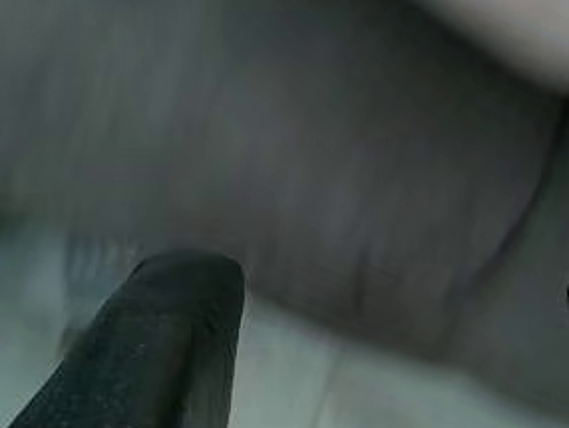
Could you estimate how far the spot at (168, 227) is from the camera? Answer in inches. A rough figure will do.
10

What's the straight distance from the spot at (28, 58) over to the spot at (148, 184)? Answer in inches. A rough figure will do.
2

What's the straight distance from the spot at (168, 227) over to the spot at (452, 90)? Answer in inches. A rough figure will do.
4

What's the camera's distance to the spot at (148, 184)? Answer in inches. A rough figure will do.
10

